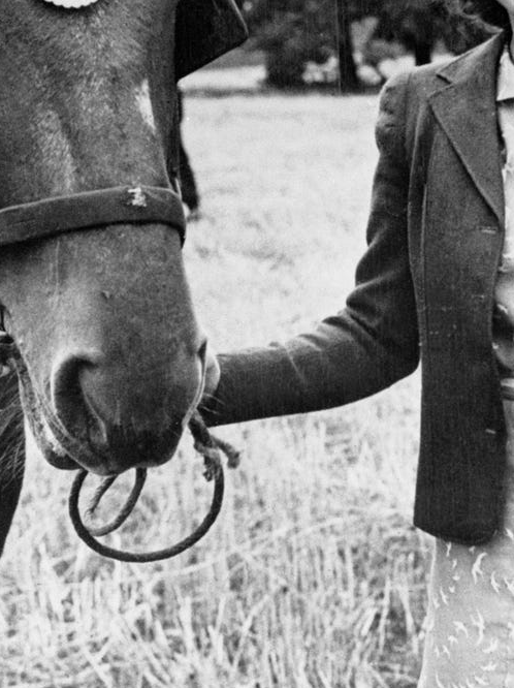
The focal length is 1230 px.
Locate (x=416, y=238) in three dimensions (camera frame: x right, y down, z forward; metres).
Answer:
(0.22, -0.15, 1.72)

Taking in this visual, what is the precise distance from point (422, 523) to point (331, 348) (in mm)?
285

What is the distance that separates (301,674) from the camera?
2639 millimetres

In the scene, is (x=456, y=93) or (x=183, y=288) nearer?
(x=183, y=288)

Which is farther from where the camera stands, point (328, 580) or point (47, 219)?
point (328, 580)

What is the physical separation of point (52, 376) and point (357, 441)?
6.26ft

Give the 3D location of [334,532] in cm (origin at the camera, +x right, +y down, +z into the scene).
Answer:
(19, 45, 300)

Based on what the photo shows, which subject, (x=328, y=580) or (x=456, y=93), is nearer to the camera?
(x=456, y=93)

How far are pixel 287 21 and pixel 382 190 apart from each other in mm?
797

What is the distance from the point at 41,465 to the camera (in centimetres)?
305

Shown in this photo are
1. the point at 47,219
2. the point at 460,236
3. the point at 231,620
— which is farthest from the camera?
the point at 231,620

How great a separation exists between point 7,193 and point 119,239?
0.16 metres

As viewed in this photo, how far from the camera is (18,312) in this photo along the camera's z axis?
1405 millimetres

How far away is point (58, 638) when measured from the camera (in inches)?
112

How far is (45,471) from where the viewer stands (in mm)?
3054

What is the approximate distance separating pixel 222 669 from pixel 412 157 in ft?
4.73

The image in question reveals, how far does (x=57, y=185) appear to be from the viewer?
4.33 feet

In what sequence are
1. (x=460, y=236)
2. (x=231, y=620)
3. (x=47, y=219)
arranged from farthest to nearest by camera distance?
1. (x=231, y=620)
2. (x=460, y=236)
3. (x=47, y=219)

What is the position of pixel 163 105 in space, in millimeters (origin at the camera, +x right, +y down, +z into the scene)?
(-107, -273, 1411)

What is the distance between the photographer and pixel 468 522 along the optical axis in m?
1.64

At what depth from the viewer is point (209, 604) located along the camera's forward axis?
113 inches

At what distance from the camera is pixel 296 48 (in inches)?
98.3

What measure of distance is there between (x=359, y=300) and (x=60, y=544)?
1.46 m
